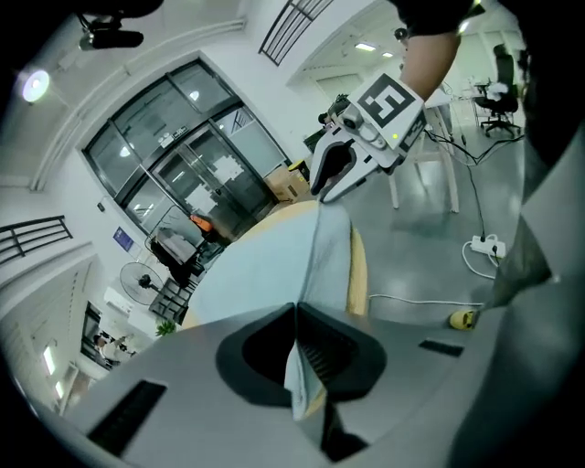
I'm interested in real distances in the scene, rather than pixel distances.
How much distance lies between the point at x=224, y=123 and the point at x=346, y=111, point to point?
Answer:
about 3.68 m
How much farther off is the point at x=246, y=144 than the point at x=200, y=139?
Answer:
about 0.53 m
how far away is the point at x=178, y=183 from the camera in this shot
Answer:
about 2.24 m
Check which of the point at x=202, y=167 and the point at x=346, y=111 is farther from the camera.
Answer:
the point at x=202, y=167
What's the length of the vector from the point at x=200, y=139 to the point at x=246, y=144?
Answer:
about 1.02 m
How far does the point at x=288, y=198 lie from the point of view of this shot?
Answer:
about 2.77 m
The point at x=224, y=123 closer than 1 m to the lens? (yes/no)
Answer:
no
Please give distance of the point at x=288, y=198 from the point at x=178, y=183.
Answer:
about 2.32 m
